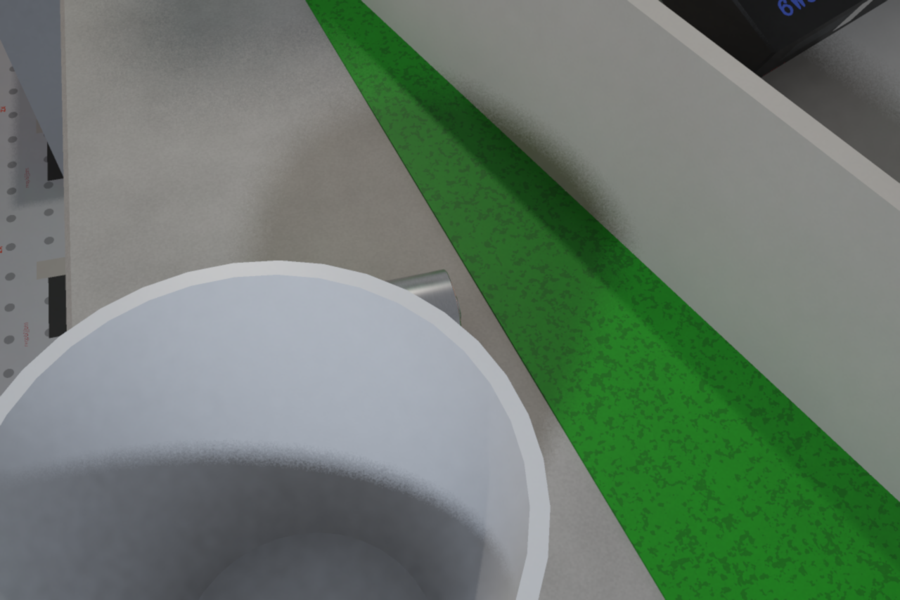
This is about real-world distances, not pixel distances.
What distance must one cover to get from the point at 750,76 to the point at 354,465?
0.383 ft

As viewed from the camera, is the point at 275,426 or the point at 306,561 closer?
the point at 275,426

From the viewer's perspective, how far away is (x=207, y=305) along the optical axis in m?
0.178

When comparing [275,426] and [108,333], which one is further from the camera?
[275,426]

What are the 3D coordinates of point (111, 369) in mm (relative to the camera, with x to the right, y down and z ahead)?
(-58, 12, 176)

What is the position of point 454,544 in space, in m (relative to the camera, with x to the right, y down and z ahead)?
(0.001, 0.047, 0.200)

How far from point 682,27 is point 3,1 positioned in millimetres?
1206

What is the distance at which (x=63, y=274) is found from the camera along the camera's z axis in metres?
1.439

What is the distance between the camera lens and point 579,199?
29.4 cm

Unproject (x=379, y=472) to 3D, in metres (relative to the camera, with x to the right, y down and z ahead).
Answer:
(-0.014, 0.035, 0.211)

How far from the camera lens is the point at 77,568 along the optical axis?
0.598 ft

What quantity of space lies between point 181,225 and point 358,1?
0.105 meters

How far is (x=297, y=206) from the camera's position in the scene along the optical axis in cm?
29.5

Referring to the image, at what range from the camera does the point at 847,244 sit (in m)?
0.214

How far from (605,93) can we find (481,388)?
0.382ft

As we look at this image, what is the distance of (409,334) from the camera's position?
0.176 m

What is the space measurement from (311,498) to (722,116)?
0.123m

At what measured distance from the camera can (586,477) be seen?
0.248 meters

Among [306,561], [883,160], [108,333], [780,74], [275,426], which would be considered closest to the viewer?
[108,333]

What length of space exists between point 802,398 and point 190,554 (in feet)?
0.491

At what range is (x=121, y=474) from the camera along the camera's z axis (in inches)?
7.47

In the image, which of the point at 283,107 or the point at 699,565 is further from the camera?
the point at 283,107

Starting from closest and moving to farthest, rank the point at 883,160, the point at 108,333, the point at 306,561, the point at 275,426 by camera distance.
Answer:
the point at 108,333, the point at 275,426, the point at 306,561, the point at 883,160
